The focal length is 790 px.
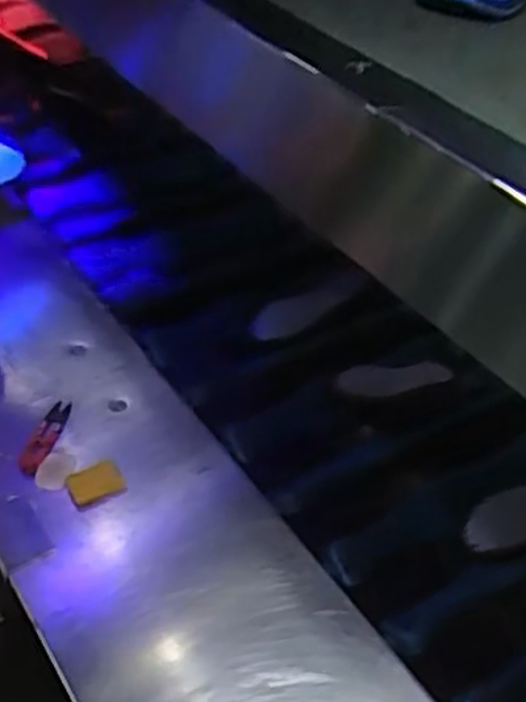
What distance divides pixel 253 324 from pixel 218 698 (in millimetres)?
524

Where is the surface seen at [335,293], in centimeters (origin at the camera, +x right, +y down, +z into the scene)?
(9.6, -7.4, 105.1)

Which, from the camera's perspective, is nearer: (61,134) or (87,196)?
(87,196)

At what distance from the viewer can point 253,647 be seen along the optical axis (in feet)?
2.107

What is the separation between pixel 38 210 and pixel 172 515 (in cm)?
66.4

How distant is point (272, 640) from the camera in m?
0.647

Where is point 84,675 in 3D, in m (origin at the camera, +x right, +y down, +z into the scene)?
(-0.147, 0.267, 0.632)

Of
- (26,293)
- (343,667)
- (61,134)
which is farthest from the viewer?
(61,134)

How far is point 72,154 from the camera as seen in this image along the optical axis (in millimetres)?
1377

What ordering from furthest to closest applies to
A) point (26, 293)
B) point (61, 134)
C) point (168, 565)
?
1. point (61, 134)
2. point (26, 293)
3. point (168, 565)

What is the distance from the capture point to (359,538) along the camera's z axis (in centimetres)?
78.2

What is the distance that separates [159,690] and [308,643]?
0.420 feet

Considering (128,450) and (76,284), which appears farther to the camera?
(76,284)

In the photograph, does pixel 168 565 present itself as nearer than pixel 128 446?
Yes

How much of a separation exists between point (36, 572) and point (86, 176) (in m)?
0.762

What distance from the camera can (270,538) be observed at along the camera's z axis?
740mm

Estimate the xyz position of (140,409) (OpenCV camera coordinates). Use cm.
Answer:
(-13.2, 6.4, 85.4)

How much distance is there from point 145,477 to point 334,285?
39.6 cm

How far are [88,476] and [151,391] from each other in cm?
13.5

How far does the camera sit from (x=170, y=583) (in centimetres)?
69.5

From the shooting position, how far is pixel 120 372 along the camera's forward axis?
89.4 cm

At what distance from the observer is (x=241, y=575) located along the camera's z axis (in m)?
0.701

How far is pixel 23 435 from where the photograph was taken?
2.773 feet
